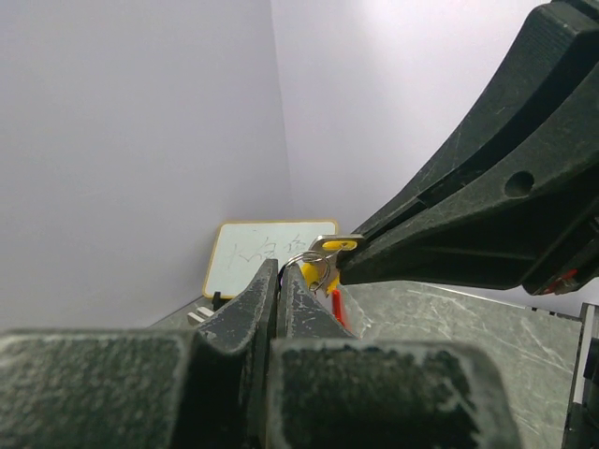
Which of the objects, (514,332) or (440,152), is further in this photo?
(514,332)

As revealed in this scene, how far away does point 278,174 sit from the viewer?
102.3 cm

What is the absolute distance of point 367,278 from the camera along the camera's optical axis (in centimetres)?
16.2

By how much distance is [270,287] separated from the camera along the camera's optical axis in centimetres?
11.1

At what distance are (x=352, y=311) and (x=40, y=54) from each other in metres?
0.702

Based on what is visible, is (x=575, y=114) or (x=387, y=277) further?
(x=387, y=277)

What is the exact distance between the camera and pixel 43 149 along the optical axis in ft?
1.963

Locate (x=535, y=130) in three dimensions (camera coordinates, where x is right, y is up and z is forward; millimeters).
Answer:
(79, 32, 120)

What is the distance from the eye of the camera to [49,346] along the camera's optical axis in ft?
0.111

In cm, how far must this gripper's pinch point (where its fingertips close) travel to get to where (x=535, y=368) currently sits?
57.6

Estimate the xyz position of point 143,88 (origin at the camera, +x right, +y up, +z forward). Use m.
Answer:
(-0.299, 0.268, 0.702)

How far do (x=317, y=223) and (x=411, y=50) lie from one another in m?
0.419

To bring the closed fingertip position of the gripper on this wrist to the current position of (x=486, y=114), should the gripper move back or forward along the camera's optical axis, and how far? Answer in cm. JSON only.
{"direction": "back", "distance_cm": 1.8}

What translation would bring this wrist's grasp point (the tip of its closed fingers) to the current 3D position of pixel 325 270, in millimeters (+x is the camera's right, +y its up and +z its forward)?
(10, 0, 12)

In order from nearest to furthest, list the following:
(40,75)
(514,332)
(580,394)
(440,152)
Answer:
(440,152)
(580,394)
(40,75)
(514,332)

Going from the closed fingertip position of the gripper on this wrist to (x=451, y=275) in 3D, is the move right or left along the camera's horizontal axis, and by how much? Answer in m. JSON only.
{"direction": "right", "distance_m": 0.066}

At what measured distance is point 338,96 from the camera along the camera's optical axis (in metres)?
0.868

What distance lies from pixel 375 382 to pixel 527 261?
0.483ft

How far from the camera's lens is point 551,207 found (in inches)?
5.16

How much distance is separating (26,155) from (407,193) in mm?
656

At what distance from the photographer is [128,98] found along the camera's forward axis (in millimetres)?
684

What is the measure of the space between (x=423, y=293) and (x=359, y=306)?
0.465ft

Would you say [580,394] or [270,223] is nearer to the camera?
[580,394]

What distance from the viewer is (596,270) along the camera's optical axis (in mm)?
142

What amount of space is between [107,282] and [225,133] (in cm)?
41.5

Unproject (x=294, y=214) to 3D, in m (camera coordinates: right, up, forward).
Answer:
(-0.012, 0.037, 1.088)

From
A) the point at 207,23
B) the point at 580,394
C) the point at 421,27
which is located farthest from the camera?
the point at 207,23
